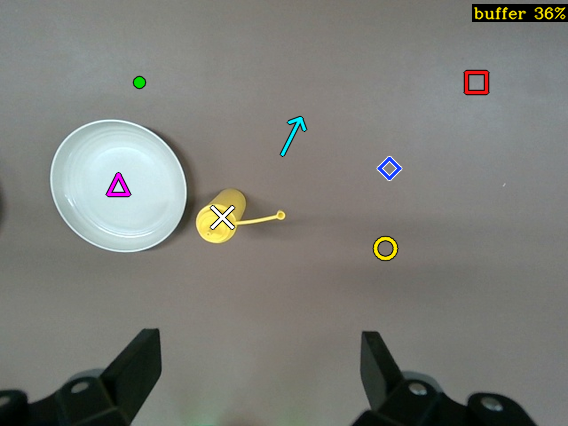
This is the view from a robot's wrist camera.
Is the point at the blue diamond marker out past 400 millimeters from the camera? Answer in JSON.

{"result": true}

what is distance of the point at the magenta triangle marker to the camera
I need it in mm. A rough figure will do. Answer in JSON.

{"result_mm": 524}

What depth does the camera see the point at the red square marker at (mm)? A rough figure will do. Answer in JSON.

{"result_mm": 513}

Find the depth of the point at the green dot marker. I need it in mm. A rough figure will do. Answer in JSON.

{"result_mm": 496}

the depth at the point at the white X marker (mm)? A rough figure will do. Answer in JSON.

{"result_mm": 395}

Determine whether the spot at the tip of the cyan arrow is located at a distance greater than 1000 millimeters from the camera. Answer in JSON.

{"result": false}

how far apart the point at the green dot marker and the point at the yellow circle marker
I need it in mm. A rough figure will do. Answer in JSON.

{"result_mm": 458}

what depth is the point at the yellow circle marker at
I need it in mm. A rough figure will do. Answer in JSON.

{"result_mm": 567}

